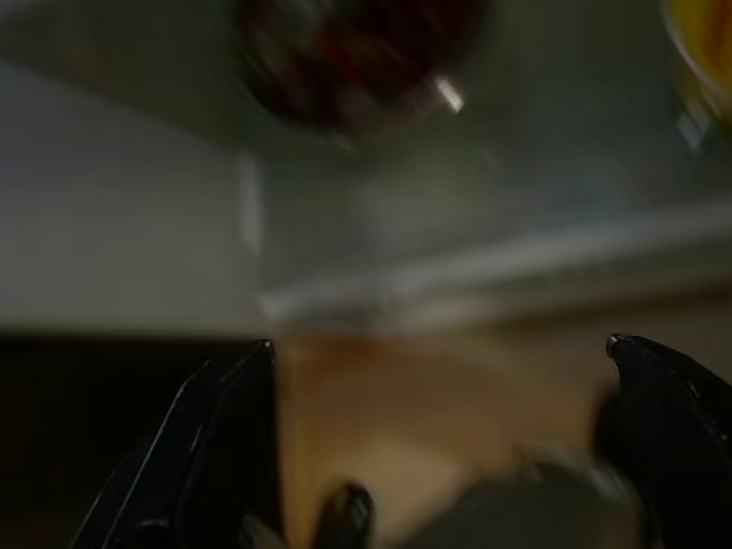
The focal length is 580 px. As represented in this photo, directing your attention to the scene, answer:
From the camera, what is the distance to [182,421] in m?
0.08

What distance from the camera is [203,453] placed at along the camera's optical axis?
7.8 cm

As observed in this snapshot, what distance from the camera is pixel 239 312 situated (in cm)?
44.7

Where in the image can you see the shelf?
(435, 235)

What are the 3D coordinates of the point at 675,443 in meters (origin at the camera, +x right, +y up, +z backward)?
(0.046, -0.025, -0.085)

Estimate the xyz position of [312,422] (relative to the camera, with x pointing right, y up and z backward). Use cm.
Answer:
(-6.8, -18.9, -75.1)

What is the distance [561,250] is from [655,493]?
0.34 meters

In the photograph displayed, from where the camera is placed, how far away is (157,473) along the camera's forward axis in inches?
2.91

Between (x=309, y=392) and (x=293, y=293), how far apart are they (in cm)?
31.9

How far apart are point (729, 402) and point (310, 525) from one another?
0.72 meters

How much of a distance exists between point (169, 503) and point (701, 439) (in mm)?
70

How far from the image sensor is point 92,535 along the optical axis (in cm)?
6.8

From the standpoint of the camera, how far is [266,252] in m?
0.48

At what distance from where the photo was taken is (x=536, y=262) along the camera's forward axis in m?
0.41

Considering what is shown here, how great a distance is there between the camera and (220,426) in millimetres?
84
